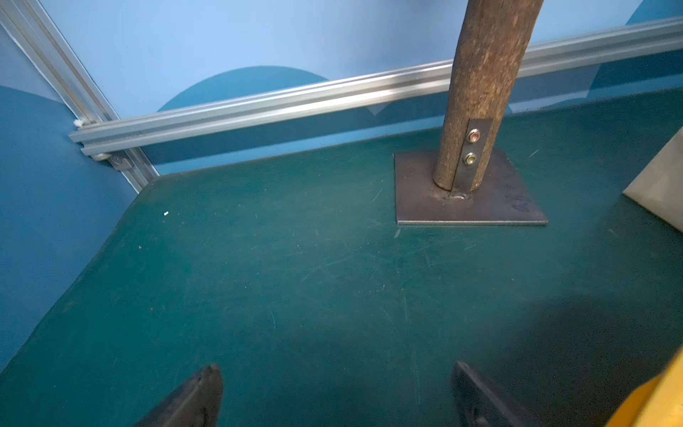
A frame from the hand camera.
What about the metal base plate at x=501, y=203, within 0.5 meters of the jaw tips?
Yes
